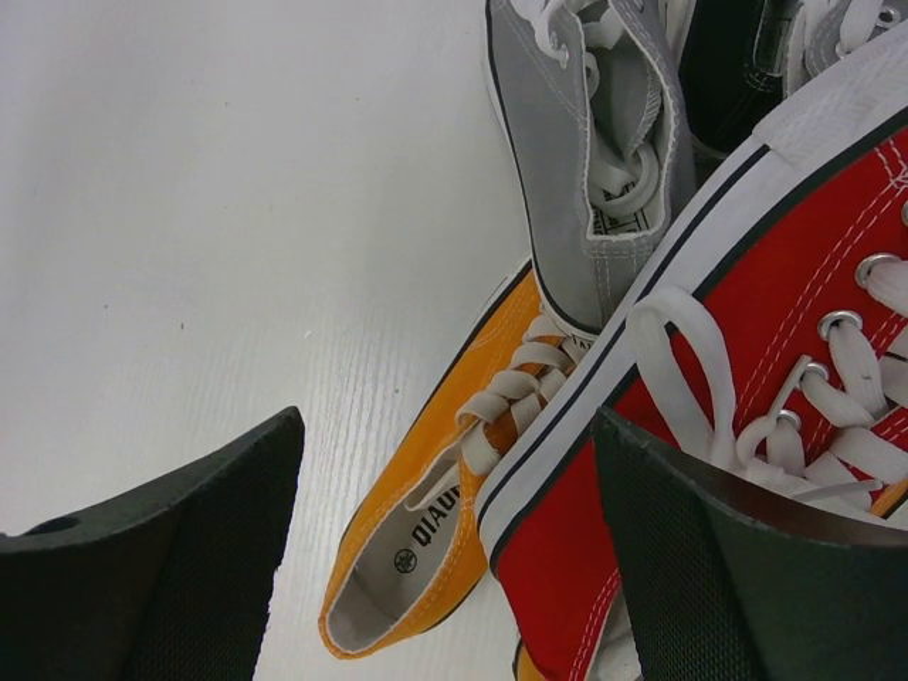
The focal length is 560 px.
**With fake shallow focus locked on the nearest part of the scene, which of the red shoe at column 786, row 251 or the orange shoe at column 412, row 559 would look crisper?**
The red shoe.

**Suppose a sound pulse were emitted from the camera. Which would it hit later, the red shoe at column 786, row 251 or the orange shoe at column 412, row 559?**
The orange shoe.

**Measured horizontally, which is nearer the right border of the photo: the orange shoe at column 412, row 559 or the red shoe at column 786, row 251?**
The red shoe.

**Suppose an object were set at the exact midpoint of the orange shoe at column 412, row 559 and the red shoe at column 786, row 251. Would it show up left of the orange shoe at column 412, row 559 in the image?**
No.

